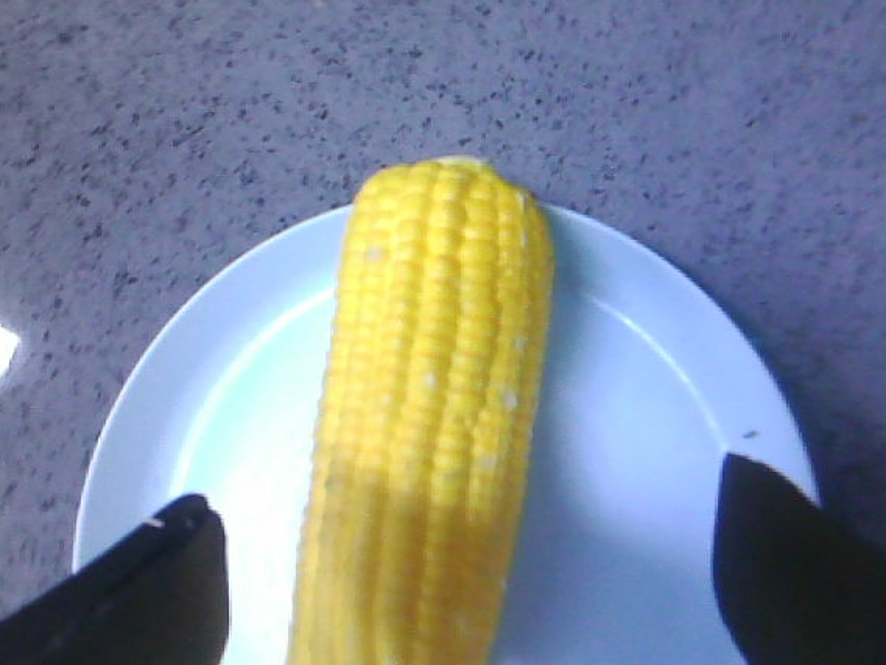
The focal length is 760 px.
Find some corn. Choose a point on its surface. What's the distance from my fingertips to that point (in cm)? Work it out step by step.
Where the fingertips would meet: pixel (480, 544), depth ~ 11.7 cm
Corn: pixel (432, 379), depth ~ 16.1 cm
Ahead = object depth - fingertip depth = 16.1 - 11.7 = 4.4 cm
Right of the fingertips ~ -0.9 cm
Down from the fingertips ~ -2.2 cm
Distance = sqrt(ahead**2 + right**2 + down**2) = sqrt(4.4**2 + (-0.9)**2 + (-2.2)**2) = 5.0 cm
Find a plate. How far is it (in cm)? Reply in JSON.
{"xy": [612, 639], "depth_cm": 19.0}
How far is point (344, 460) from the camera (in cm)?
16.5
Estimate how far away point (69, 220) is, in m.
0.248
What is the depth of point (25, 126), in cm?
25.9
